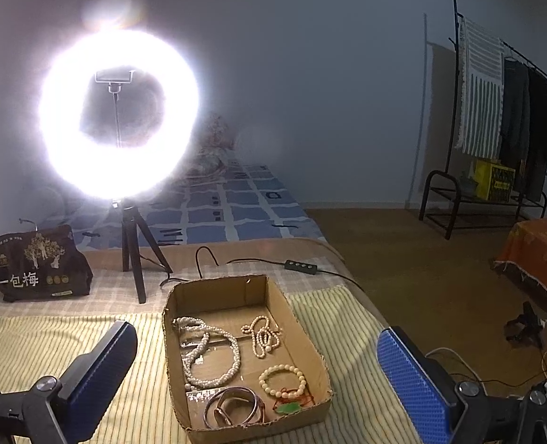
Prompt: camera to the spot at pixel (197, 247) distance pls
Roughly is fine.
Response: That's 70cm.

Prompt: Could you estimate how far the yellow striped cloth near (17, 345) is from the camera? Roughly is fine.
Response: It's roughly 32cm from the lens.

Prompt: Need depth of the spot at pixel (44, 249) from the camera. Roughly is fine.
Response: About 43cm from the camera.

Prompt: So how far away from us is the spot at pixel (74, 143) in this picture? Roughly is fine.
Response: Estimated at 40cm.

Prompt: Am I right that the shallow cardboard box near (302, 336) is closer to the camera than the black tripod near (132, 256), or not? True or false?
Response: true

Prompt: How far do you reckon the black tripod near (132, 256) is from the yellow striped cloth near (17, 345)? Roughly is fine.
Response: Around 29cm.

